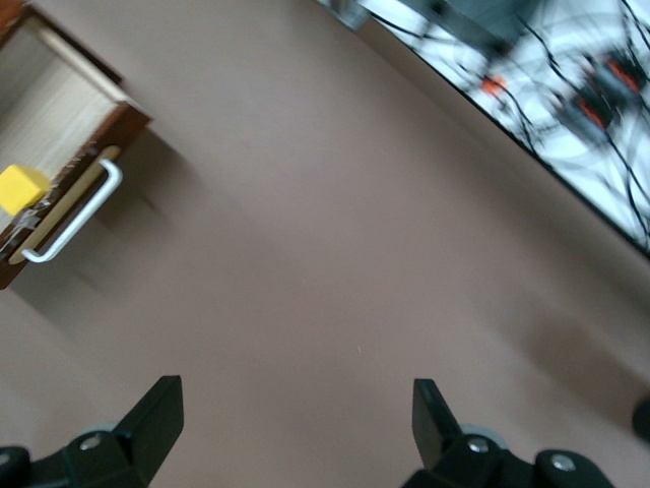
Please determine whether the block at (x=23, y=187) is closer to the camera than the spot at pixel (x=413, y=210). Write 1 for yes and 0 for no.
1
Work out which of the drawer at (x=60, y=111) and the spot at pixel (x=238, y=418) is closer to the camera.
drawer at (x=60, y=111)
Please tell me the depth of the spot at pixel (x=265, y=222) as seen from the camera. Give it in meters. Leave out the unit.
0.661
